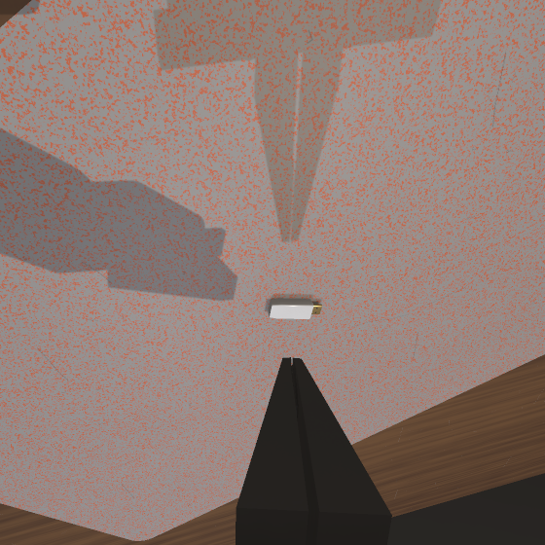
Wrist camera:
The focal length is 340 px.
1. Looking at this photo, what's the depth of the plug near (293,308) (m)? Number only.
0.216
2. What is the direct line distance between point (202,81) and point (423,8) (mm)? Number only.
98
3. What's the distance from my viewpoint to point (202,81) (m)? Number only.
0.143
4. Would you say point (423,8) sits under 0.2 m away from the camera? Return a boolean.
True
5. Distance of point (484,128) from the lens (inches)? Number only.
7.0
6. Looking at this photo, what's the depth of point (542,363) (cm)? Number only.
32.2
